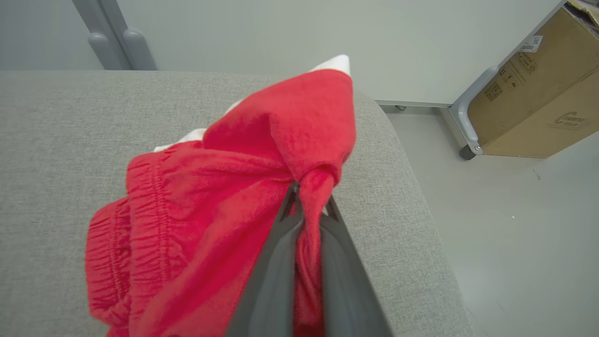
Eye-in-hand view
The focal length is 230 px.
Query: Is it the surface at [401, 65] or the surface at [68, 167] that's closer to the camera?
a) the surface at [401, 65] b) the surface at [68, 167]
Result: b
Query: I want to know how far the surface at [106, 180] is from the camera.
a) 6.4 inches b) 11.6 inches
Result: a
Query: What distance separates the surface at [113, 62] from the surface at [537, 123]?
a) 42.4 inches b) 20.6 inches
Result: a
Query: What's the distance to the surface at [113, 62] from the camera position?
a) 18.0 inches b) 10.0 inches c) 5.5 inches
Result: a
